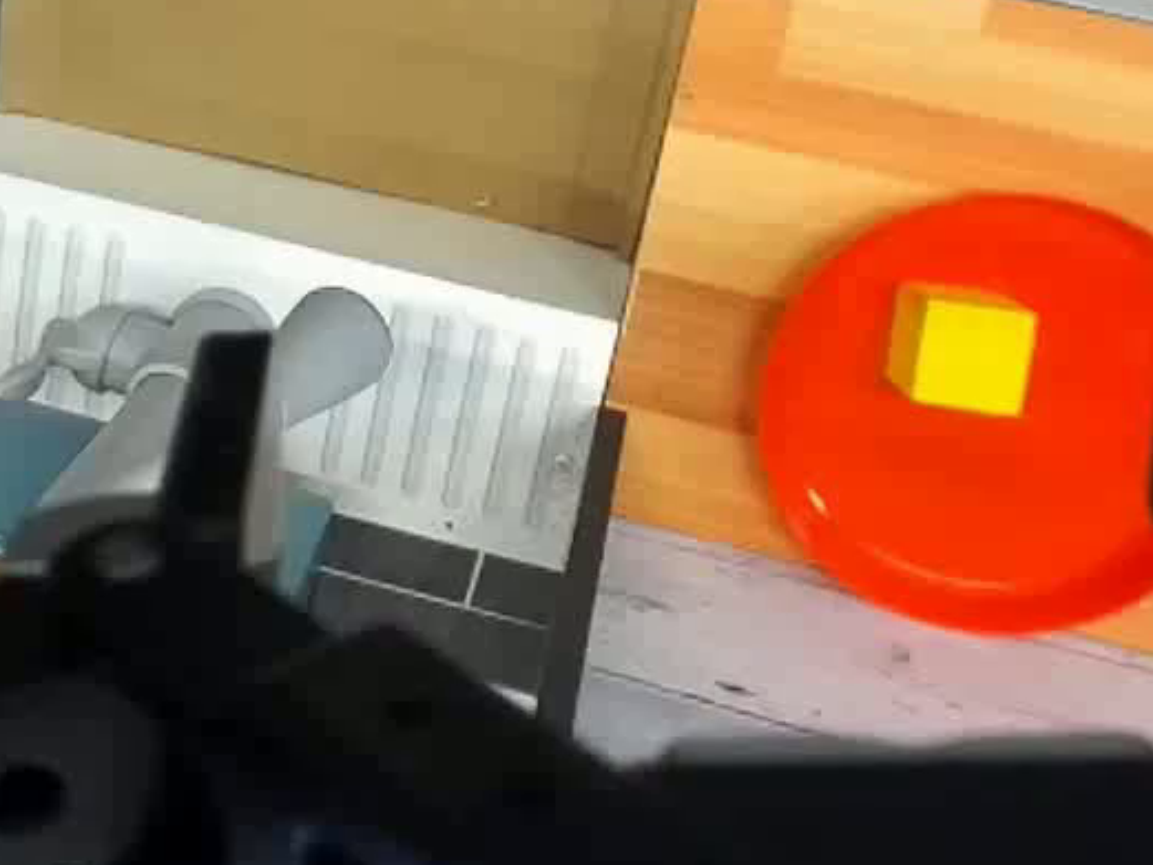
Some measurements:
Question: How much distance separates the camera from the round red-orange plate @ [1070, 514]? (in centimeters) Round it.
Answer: 66 cm

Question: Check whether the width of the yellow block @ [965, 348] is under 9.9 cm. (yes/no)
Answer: yes

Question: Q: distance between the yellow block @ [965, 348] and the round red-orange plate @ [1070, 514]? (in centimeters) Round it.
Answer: 9 cm

